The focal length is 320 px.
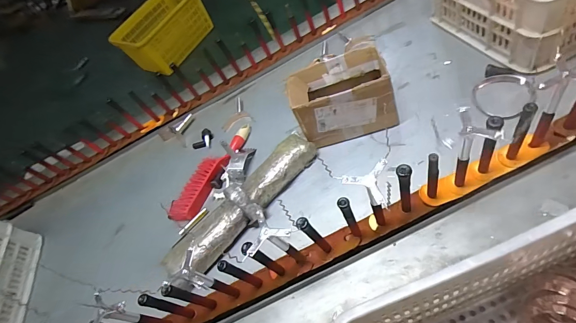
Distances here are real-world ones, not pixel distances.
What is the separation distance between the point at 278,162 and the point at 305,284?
0.27m

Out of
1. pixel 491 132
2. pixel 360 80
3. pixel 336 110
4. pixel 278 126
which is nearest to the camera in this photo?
pixel 491 132

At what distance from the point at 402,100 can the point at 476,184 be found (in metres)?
0.28

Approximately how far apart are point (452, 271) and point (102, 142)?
1133 millimetres

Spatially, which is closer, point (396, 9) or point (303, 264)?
point (303, 264)

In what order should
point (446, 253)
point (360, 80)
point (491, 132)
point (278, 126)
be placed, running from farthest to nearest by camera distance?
point (278, 126) > point (360, 80) > point (446, 253) > point (491, 132)

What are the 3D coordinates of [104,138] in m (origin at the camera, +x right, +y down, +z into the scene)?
(-0.642, -0.081, 1.129)

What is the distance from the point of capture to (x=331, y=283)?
59.8cm

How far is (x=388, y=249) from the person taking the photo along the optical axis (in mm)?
593

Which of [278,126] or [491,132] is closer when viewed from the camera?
[491,132]

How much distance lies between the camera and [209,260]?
2.286 feet

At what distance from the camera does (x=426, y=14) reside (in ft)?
2.93

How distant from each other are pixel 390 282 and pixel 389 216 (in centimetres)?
11.4

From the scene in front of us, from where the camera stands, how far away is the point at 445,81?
0.75 m

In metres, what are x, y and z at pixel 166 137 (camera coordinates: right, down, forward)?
(-0.397, -0.078, 1.050)

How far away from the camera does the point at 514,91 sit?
66.0cm

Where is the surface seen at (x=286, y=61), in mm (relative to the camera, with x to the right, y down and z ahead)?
(-6, -317, 1015)

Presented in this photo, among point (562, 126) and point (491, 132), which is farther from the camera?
point (562, 126)

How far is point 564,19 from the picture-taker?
23.79 inches

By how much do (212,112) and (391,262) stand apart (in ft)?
2.38

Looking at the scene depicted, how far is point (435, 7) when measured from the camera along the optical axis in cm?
85.5

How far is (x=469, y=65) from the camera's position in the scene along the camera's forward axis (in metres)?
0.74

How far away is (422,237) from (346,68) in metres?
0.40
